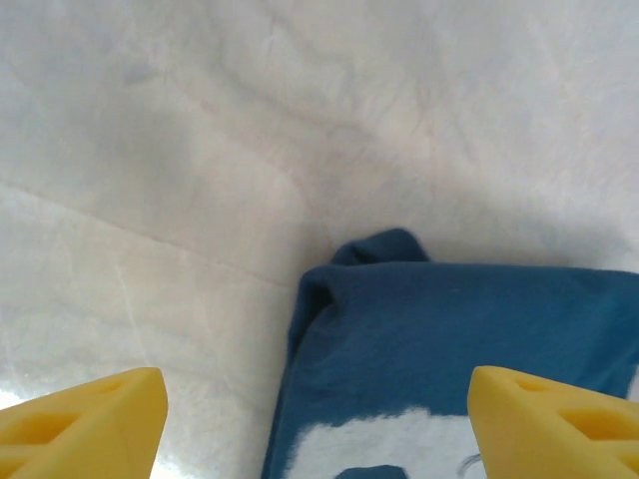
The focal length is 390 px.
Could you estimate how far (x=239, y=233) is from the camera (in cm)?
14.4

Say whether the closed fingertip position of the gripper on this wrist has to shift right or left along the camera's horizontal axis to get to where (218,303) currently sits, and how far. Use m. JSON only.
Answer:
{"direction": "left", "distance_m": 0.037}

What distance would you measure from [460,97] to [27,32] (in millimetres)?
154

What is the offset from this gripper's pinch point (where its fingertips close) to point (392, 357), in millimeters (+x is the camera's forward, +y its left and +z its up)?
(54, -29, -9)

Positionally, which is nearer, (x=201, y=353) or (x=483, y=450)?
(x=483, y=450)

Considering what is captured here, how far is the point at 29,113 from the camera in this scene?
113 millimetres

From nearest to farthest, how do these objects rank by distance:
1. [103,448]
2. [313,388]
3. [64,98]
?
[103,448] < [64,98] < [313,388]

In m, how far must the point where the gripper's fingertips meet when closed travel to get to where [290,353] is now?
0.067

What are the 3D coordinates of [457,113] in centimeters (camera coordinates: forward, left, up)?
(16.8, -6.2, 5.5)

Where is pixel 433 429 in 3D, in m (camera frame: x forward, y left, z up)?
(0.158, -0.049, -0.077)

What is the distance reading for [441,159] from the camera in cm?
17.0

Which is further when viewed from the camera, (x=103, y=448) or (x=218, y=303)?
(x=218, y=303)

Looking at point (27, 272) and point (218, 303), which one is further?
point (218, 303)

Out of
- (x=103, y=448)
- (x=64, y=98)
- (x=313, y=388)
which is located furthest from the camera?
(x=313, y=388)

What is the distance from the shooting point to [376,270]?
145 mm

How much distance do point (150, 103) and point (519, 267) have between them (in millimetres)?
159

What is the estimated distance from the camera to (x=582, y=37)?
185 mm

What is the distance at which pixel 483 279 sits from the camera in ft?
0.516

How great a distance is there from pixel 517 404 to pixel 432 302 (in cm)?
7.7

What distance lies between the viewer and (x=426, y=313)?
148 mm

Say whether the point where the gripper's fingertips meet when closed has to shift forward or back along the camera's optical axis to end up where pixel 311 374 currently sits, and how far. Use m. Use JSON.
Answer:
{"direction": "forward", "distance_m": 0.045}

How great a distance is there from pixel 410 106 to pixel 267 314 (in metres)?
0.102

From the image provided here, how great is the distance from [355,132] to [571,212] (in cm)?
13.8

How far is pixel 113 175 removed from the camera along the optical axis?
0.407 ft

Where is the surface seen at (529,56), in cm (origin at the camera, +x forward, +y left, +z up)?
(17.6, -9.8, 8.4)

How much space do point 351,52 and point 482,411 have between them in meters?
0.125

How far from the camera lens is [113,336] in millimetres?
135
